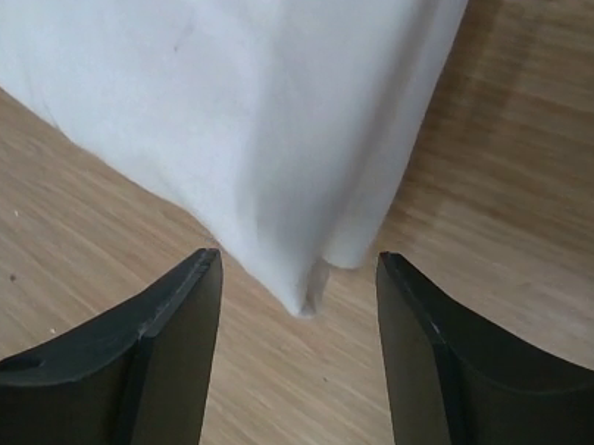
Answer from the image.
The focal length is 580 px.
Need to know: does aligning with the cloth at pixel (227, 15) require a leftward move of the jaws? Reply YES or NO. YES
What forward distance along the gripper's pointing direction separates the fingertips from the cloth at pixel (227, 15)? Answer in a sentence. In the pointing direction, the distance still to close between the jaws and the cloth at pixel (227, 15) is 2.5 inches.
